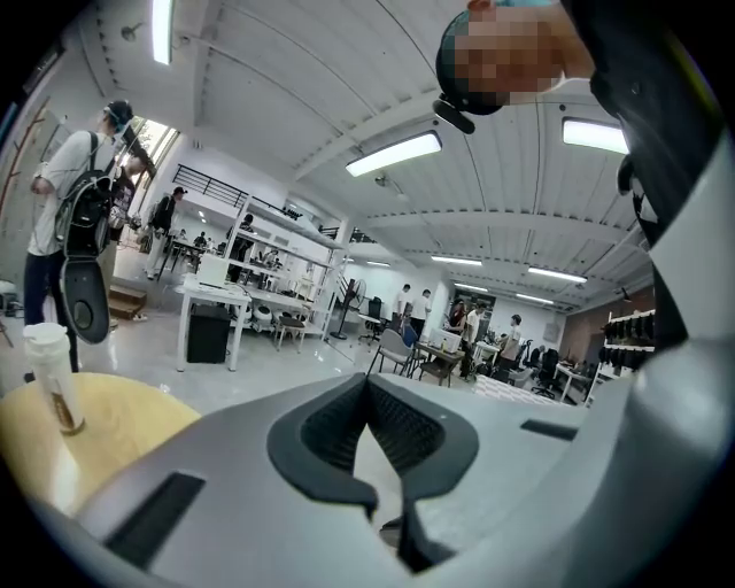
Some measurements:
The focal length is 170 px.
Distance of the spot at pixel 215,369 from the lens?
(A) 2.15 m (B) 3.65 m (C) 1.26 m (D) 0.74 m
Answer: (C)
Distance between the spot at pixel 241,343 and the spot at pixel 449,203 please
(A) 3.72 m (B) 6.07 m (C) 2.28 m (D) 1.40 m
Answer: (A)
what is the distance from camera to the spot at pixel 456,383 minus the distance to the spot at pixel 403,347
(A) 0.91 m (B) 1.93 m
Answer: (A)
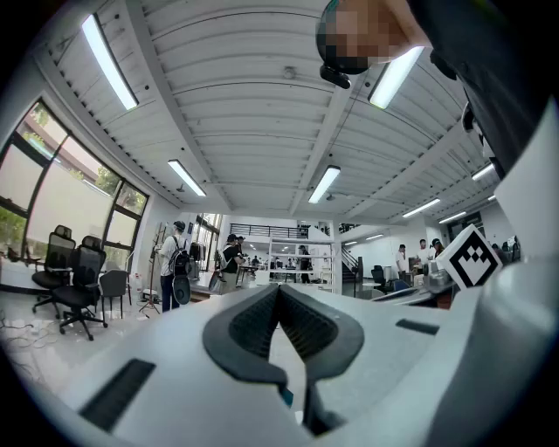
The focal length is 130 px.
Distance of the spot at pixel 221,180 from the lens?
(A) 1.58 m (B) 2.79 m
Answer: (B)
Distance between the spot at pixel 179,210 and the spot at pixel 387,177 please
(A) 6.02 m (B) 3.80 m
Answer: (A)
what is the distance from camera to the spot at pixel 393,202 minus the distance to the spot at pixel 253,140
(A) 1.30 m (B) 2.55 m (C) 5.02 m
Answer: (A)
